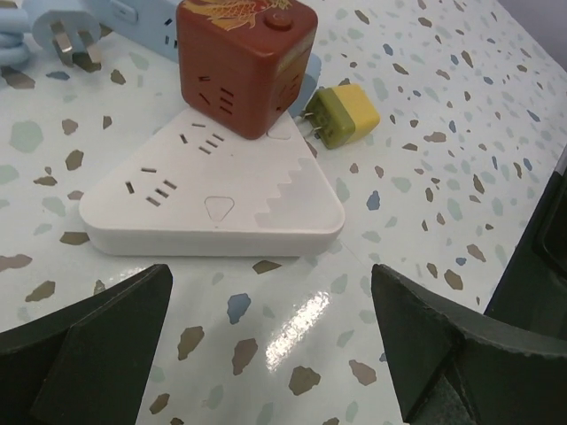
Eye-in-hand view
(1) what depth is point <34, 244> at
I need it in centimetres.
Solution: approximately 17 centimetres
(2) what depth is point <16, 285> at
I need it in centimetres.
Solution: approximately 16 centimetres
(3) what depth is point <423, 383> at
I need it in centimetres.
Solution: approximately 9 centimetres
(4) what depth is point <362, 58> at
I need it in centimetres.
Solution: approximately 33 centimetres
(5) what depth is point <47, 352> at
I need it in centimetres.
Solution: approximately 7 centimetres
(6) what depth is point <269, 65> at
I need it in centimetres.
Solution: approximately 16 centimetres
